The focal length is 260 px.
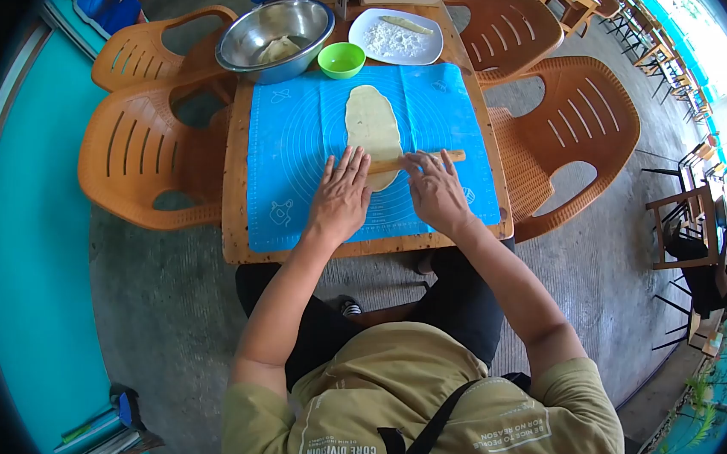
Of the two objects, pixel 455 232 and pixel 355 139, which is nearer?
pixel 455 232

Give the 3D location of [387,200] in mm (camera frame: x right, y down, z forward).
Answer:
(43, -48, 479)

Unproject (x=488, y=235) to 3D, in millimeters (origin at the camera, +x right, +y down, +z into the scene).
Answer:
(190, 12, 370)

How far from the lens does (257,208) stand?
47.3 cm

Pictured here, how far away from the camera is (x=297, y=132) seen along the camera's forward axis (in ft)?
1.630

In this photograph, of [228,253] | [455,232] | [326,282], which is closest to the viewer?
[455,232]

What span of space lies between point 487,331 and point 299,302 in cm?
38.4

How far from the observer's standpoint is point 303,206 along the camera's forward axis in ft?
1.558

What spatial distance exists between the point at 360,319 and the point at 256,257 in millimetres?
288

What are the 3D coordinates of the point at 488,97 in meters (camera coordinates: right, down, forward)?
(0.667, -0.705, 1.174)

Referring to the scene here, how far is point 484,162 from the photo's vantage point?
499 mm

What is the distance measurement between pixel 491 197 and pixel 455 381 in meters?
0.362

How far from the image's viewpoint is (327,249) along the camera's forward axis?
0.391 m

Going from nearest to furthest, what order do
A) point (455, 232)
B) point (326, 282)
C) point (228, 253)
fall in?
point (455, 232) → point (228, 253) → point (326, 282)

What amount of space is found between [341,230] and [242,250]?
0.688 feet

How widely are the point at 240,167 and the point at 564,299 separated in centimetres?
150.8

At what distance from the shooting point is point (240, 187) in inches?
18.82

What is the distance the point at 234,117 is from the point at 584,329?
6.064ft

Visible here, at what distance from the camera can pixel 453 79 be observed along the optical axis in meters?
0.518

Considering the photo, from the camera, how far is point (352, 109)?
50.7 cm

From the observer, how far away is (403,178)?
48.3 cm
